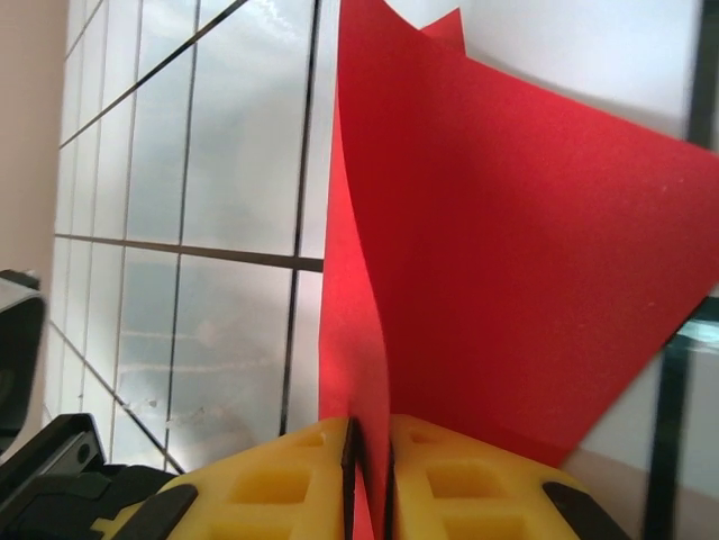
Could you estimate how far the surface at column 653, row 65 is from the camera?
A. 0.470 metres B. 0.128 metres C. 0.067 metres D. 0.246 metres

C

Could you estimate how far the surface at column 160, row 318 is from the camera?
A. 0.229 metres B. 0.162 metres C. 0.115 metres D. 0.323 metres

A

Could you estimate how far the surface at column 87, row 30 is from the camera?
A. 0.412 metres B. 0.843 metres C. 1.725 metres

A

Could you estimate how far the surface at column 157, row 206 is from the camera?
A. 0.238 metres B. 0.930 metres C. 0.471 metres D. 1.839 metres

A

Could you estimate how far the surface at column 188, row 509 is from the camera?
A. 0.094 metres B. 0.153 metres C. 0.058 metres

C

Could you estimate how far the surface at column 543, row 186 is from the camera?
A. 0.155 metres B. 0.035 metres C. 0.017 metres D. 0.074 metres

D

